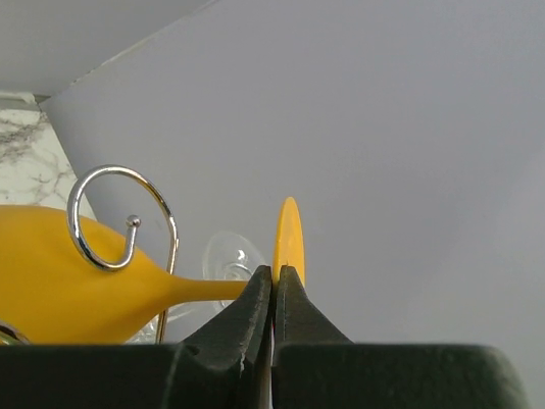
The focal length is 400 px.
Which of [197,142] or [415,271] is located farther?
[197,142]

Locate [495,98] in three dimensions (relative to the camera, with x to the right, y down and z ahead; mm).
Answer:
(291, -139, 509)

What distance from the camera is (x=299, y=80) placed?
576mm

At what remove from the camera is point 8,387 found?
1.25 inches

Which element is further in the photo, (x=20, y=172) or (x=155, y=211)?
(x=155, y=211)

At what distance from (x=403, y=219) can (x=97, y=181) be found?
1.617 feet

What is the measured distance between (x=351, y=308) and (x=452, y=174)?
0.817 feet

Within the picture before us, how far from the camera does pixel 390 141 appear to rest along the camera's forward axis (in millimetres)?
556

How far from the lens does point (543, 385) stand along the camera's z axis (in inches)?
21.59

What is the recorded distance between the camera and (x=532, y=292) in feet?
1.742

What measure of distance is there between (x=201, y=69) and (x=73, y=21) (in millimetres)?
172

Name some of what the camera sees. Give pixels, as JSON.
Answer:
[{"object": "bowl", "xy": [58, 274]}]

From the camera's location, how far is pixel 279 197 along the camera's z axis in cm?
61.3

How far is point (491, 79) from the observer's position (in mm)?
507

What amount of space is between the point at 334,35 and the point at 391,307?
403 mm

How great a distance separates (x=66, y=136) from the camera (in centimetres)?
67.1

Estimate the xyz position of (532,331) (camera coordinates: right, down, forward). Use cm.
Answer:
(37.2, 18.2, 53.9)
